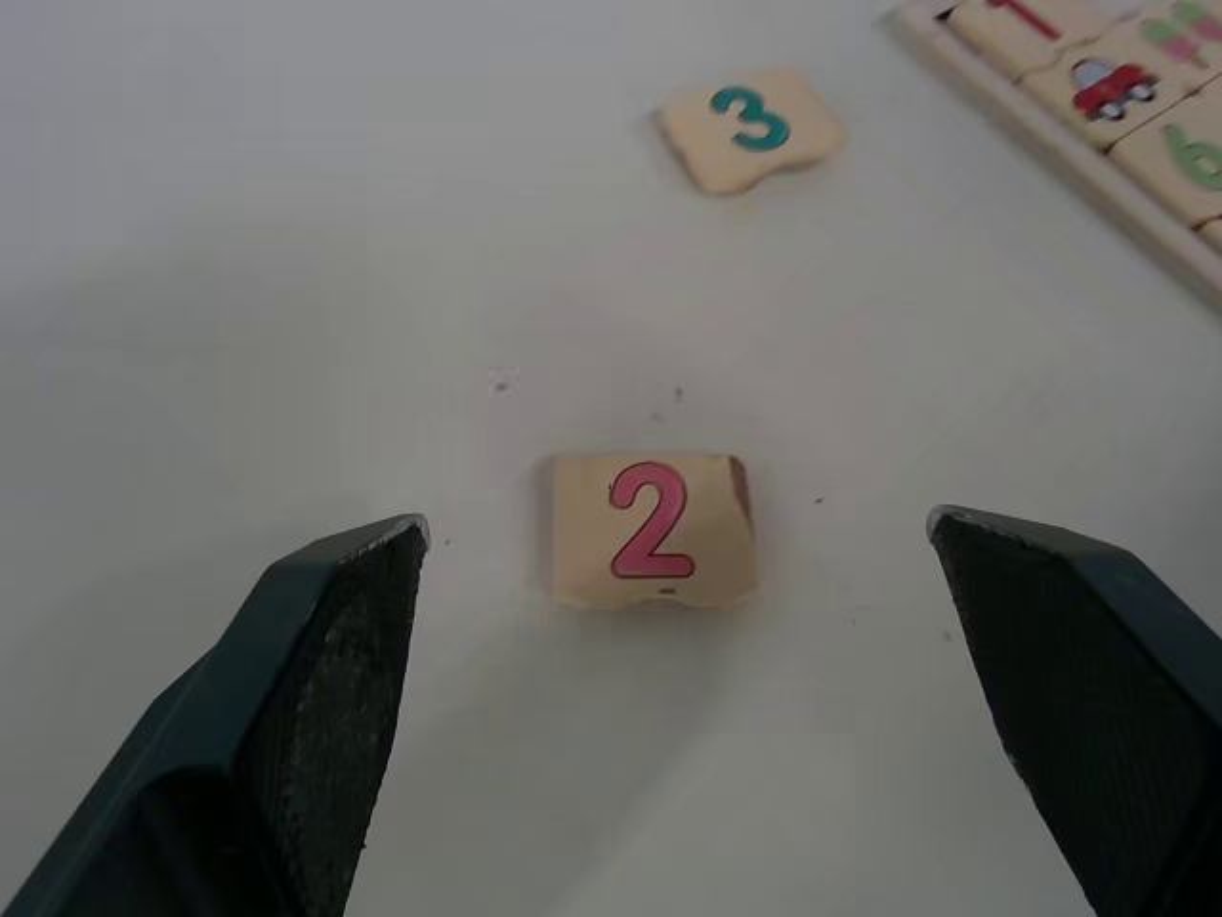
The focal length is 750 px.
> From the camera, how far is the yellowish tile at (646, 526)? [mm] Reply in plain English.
Relative to the camera, the yellowish tile at (646, 526) sits at a depth of 123 mm.
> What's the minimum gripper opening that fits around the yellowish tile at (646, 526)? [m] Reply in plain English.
The width of the yellowish tile at (646, 526) is 0.032 m.
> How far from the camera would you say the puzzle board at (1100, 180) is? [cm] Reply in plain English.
The camera sees the puzzle board at (1100, 180) at a depth of 17.1 cm.
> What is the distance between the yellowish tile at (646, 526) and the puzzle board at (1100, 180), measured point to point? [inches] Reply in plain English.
The yellowish tile at (646, 526) and the puzzle board at (1100, 180) are 5.5 in apart.
